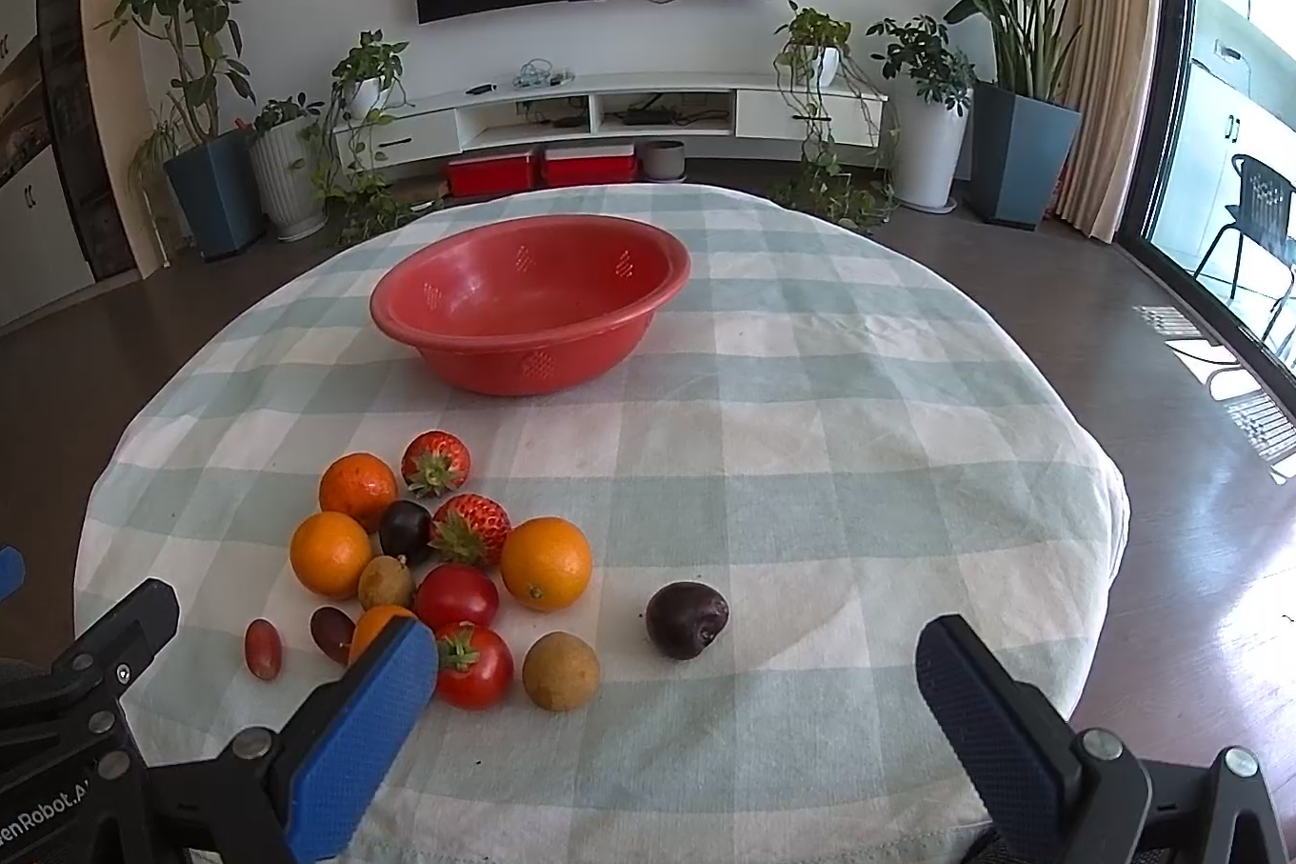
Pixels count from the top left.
1. The tomato seen at (x=473, y=654) is the target. Which way does the small red oval fruit seen at (x=262, y=641) have to move in the image to reach it, right or left?
a: left
b: right
b
2. With an aperture of 0.07 m, is the gripper wide enough for the dark round fruit seen at (x=685, y=615)?
a: No
b: Yes
b
3. Direction check: does moving the small red oval fruit seen at (x=262, y=641) to the dark round fruit seen at (x=685, y=615) mean going left or right in the image?
a: right
b: left
a
